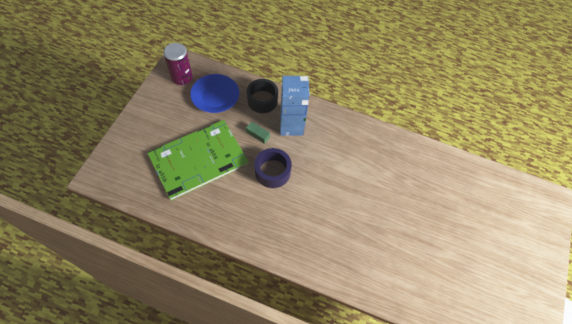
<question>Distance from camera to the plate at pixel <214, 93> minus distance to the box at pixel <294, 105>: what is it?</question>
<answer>0.19 meters</answer>
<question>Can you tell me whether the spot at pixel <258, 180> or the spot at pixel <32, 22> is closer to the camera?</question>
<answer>the spot at pixel <258, 180></answer>
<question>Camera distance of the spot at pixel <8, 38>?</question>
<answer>2.30 meters</answer>
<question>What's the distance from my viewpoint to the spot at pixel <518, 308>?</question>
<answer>1.06 meters</answer>
